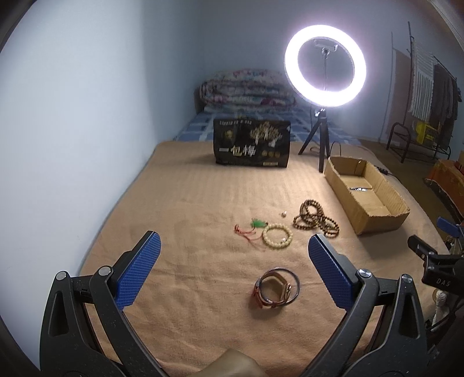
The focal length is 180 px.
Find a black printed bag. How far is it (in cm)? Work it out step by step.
Location: (251, 143)
Edges: (213, 139), (289, 144)
Apparent size = √((289 − 213)² + (144 − 139)²) = 76 px
Real size ≈ 23.6 cm
Depth = focal length × real size ÷ apparent size = 180 × 23.6 ÷ 76 = 55.9 cm
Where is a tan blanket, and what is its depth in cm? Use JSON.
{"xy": [188, 203], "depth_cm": 42.4}
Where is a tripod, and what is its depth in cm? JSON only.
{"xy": [324, 65], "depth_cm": 39.7}
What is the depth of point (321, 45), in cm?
35.4
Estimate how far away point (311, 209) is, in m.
0.393
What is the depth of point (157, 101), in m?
0.634
